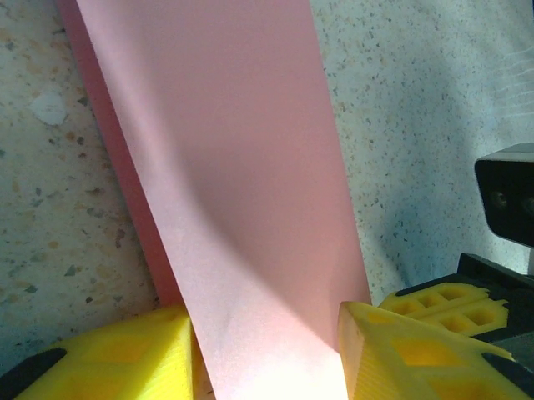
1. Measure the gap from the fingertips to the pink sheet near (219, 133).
6.2 cm
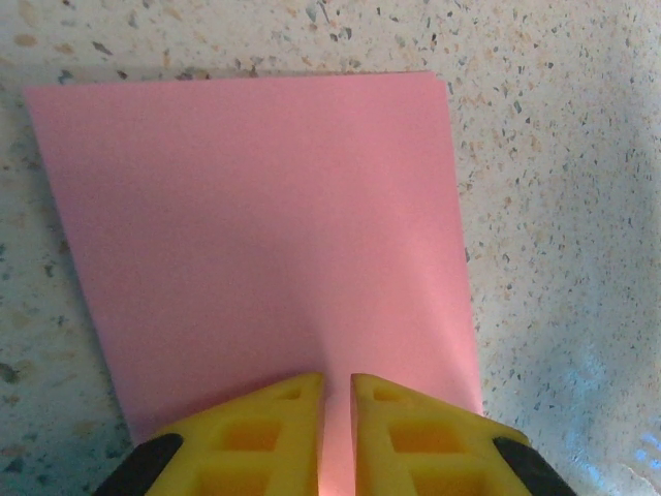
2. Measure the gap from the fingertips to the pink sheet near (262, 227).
4.2 cm
